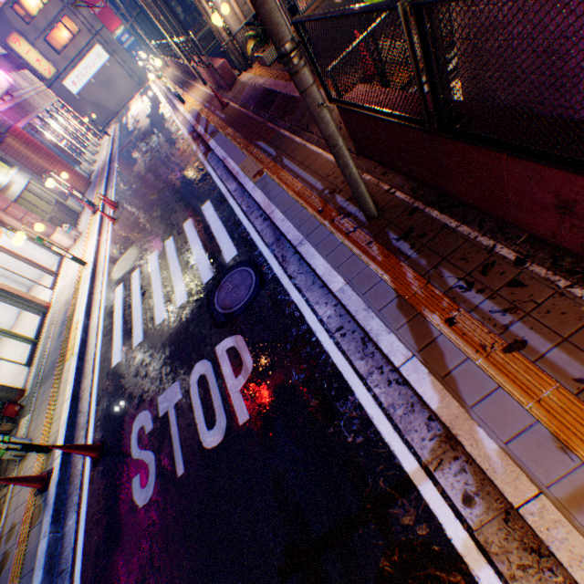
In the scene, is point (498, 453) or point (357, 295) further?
point (357, 295)

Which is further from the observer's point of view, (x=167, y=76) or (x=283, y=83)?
(x=167, y=76)

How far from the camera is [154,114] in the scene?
71.4 ft

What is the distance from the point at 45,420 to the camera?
6.95 metres

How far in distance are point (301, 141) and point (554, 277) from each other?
5.80 metres

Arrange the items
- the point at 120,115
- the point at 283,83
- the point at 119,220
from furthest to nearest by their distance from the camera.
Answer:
the point at 120,115
the point at 119,220
the point at 283,83

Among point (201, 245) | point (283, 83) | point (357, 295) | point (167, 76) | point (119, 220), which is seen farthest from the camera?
point (167, 76)

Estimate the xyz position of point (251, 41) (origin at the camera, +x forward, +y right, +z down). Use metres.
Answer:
(10.27, -1.43, -8.81)

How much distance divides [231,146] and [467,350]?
29.5 ft

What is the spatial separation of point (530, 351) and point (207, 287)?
18.1ft

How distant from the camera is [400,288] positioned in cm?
363

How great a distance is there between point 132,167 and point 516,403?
19736mm

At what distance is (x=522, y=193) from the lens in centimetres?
275

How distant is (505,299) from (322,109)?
2.77 metres

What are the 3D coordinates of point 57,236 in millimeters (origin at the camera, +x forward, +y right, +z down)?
(13523, -10882, -2557)

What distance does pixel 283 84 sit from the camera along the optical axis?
28.8 feet

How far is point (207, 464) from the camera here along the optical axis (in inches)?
163

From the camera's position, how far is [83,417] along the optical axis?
6.47 metres

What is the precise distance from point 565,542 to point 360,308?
8.32ft

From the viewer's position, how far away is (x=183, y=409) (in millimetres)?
4938

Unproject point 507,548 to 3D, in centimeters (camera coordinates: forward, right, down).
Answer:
(227, 168, 199)

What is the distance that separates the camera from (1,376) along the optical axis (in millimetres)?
10305

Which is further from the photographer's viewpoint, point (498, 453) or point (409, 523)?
point (409, 523)
